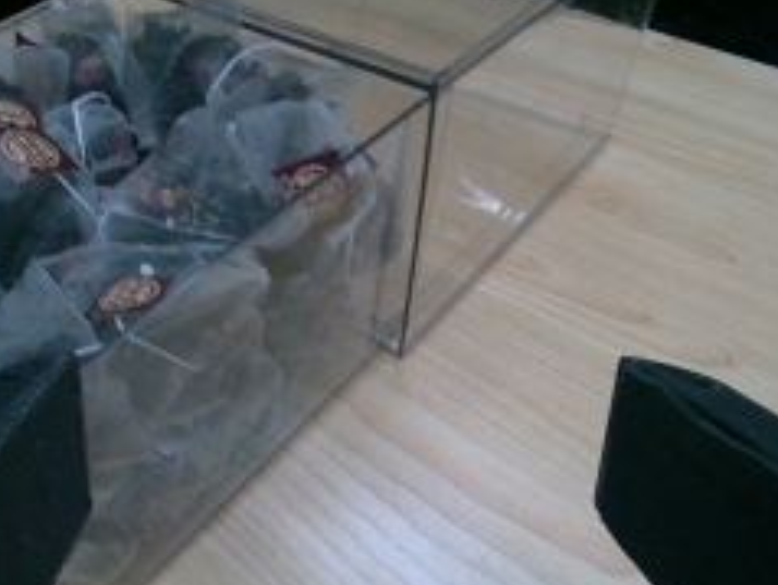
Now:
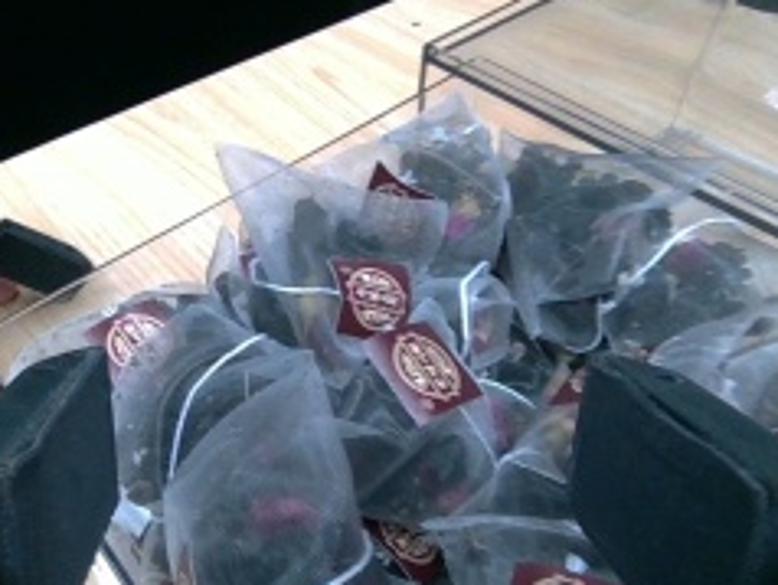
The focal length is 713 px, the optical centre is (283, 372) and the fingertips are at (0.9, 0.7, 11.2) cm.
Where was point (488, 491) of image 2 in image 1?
[94, 240]
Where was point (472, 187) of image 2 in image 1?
[94, 46]
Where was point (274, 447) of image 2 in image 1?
out of view
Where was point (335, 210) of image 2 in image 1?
out of view
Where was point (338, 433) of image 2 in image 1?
out of view
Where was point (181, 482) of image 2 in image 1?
out of view
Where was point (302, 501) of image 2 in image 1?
out of view
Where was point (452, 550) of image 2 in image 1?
[56, 273]
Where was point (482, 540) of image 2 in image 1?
[78, 264]
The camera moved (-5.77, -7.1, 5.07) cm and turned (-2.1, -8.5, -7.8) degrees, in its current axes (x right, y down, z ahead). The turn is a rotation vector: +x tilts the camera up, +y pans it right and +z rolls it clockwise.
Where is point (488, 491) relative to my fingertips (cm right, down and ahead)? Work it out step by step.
Match in image 1: (94, 240)
Lens distortion: small
Corrected for the turn = (94, 240) rotated by (2.1, 8.5, 7.8) degrees = (223, 200)
Parallax in y = 200 − 491 = -291 px
Pixels from centre = 200 − 372 = -172 px
Depth = (focal length × move down − pixels from centre × move ahead) ÷ parallax = (713 × (-7.1) − (-172) × 5.07) ÷ (-291) = (-5062.3 − (-872.04)) ÷ (-291) = -4190.26 ÷ (-291) = 14.4 cm
Right of the camera = (x − centre x) × depth ÷ focal length = (488 − 283) × 14.4 ÷ 713 = 4.1 cm
Down from the camera = (y − centre y) × depth ÷ focal length = (491 − 372) × 14.4 ÷ 713 = 2.4 cm
From the fingertips = (right, down, depth) − fingertips = (4.1, 2.4, 14.4) − (0.9, 0.7, 11.2) = (3.2, 1.7, 3.2) cm
Would closing now pinch that exact spot? no
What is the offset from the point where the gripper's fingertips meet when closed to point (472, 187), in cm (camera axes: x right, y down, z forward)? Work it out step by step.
Match in image 1: (94, 46)
Lens distortion: small
Corrected for the turn = (94, 46) rotated by (2.1, 8.5, 7.8) degrees = (248, 6)
Parallax in x = 248 − 472 = -224 px
Pixels from centre = 248 − 283 = -35 px
Depth = (focal length × move right − pixels from centre × move ahead) ÷ parallax = (713 × (-5.77) − (-35) × 5.07) ÷ (-224) = (-4114.01 − (-177.45)) ÷ (-224) = -3936.56 ÷ (-224) = 17.6 cm
Right of the camera = (x − centre x) × depth ÷ focal length = (472 − 283) × 17.6 ÷ 713 = 4.7 cm
Down from the camera = (y − centre y) × depth ÷ focal length = (187 − 372) × 17.6 ÷ 713 = -4.6 cm
From the fingertips = (right, down, depth) − fingertips = (4.7, -4.6, 17.6) − (0.9, 0.7, 11.2) = (3.8, -5.3, 6.4) cm
Would closing now pinch that exact spot? no
